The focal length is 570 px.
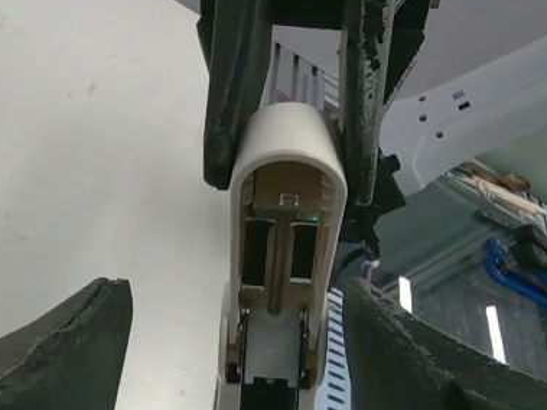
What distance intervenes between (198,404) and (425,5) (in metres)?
0.33

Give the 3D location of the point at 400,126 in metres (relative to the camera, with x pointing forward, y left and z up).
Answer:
(0.450, -0.098, 0.061)

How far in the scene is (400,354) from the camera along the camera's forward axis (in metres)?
0.10

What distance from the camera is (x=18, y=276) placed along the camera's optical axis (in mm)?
372

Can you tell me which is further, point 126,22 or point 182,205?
point 126,22

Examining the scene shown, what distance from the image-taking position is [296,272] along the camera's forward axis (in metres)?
0.13

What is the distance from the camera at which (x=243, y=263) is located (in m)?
0.13

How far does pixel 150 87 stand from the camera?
0.55 m

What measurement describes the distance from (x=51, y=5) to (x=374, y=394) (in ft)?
1.75

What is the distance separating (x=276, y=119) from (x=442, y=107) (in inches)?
14.13

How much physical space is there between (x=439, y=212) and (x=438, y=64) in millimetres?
196

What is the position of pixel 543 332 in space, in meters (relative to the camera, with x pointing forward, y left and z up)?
(0.753, -0.350, -0.167)

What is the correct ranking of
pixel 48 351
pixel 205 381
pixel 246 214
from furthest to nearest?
pixel 205 381 → pixel 246 214 → pixel 48 351

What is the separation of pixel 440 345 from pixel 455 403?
0.03m

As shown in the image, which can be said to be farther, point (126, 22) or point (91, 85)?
point (126, 22)

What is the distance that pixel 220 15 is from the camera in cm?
10.8

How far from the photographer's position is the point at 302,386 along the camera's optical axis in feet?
0.46

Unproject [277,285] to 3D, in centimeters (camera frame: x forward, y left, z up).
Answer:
(13.0, -0.1, -1.8)

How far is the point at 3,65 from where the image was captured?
46.0 cm

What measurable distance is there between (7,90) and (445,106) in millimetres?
347

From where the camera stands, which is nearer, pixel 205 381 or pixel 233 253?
pixel 233 253

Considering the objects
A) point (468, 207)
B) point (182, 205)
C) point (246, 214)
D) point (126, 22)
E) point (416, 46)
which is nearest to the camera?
point (246, 214)

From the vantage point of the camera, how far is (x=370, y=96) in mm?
106
